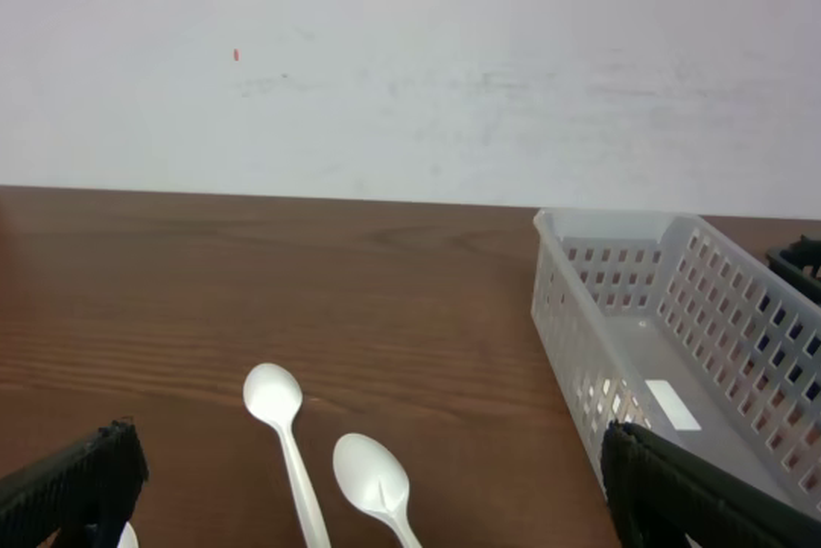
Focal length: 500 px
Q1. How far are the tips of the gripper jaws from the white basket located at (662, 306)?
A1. 0.391m from the fingertips.

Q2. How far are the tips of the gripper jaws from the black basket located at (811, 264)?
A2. 0.399m from the fingertips.

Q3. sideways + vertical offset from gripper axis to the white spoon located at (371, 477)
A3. Move 0.003m to the right and 0.152m down.

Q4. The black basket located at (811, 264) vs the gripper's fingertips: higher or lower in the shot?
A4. In the shot, the black basket located at (811, 264) appears higher than the gripper's fingertips.

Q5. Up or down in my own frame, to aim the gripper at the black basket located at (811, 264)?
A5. Go down.

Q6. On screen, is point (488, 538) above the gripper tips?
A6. No.

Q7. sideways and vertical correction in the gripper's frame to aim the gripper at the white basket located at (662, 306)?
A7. It's 0.241m to the right and 0.128m down.

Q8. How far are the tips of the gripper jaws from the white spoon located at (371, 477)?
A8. 0.199m from the fingertips.

